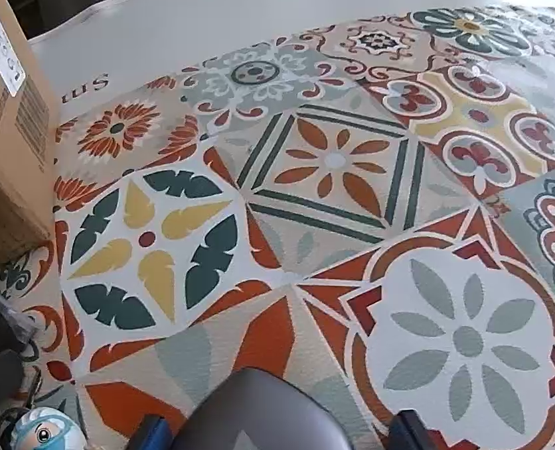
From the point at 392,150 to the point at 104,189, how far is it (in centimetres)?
14.4

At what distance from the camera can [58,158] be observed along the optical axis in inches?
9.01

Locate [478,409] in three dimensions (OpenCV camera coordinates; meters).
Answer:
(0.066, 0.057, 0.112)

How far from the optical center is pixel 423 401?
0.12 m

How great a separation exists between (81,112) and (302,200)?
0.18 meters

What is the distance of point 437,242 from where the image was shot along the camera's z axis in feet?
0.51

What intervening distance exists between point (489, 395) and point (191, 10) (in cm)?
39.0

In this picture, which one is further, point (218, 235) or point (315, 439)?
point (218, 235)

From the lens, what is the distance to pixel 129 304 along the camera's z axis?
0.15m

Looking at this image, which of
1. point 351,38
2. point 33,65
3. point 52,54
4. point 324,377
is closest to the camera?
point 324,377

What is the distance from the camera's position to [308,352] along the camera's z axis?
0.13m

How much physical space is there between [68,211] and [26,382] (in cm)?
9.2

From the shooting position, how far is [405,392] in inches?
4.70

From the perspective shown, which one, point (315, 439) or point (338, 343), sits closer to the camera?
point (315, 439)

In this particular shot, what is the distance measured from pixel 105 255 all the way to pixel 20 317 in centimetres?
4.7

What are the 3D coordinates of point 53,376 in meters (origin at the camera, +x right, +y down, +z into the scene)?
(-0.090, 0.056, 0.137)

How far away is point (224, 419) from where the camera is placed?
0.10m

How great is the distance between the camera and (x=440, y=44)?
0.26 m

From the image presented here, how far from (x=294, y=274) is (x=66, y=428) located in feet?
0.32

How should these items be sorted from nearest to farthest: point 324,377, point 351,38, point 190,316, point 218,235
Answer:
1. point 324,377
2. point 190,316
3. point 218,235
4. point 351,38

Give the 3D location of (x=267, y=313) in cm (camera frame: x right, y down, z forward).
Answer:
(-0.3, 3.2, 14.3)

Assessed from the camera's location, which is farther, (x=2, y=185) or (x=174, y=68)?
(x=174, y=68)

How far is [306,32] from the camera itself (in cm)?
28.3
